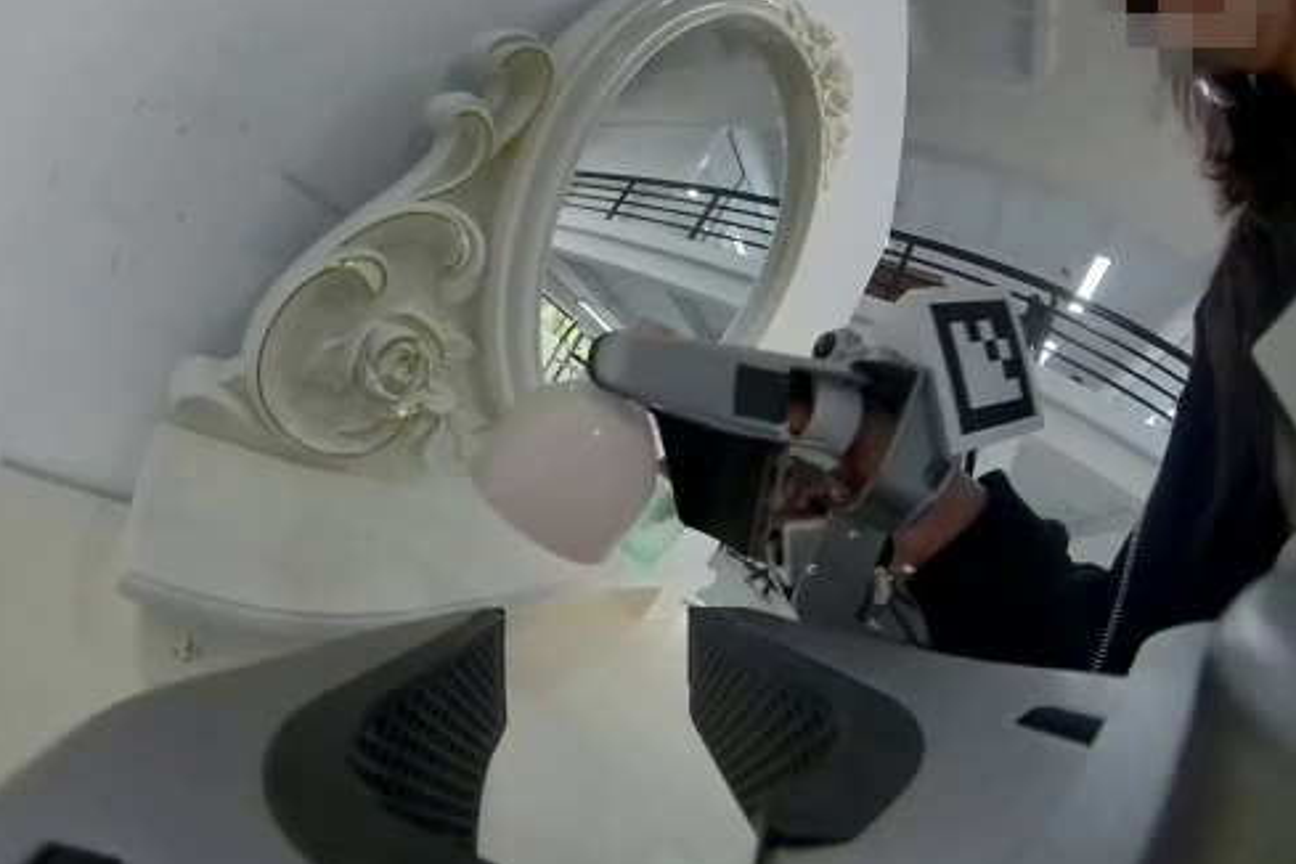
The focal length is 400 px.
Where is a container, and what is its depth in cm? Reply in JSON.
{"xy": [563, 473], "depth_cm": 15.2}
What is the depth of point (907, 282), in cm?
280.3
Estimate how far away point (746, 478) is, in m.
0.183
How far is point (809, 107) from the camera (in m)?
0.455
